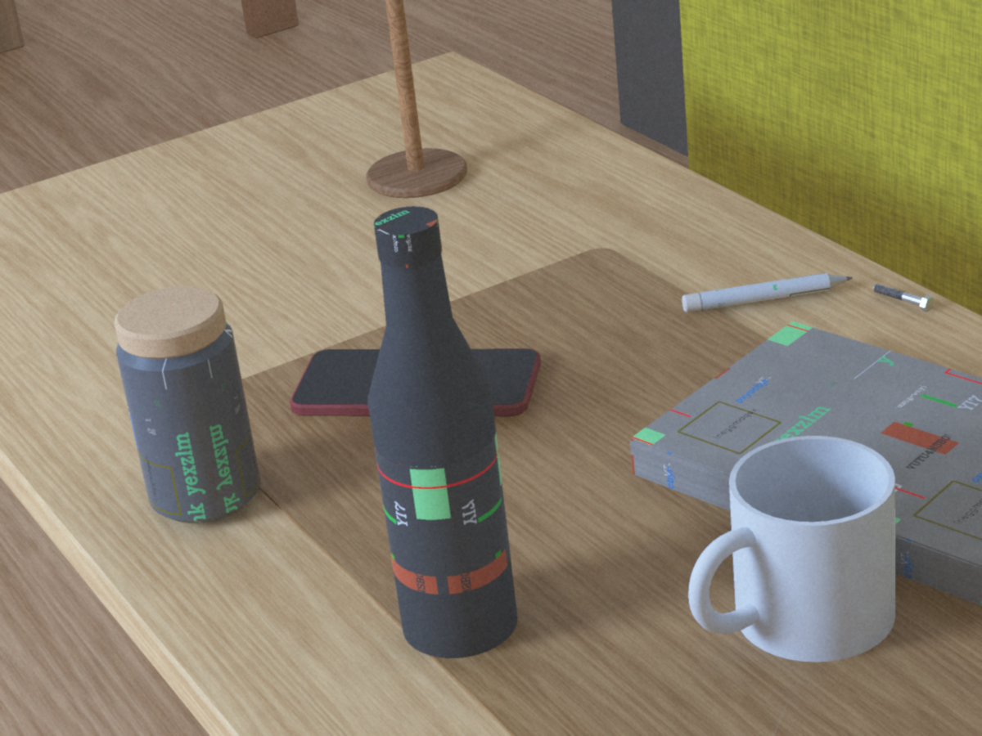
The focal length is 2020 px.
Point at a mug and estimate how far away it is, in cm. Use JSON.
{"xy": [806, 564], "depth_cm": 96.2}
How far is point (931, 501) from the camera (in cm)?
105.7
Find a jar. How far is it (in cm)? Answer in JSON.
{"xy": [186, 404], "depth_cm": 110.9}
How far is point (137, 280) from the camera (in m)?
1.441
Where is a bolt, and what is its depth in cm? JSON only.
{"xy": [906, 297], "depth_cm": 129.3}
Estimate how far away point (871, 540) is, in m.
0.964
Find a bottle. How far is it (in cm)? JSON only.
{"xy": [437, 455], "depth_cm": 96.2}
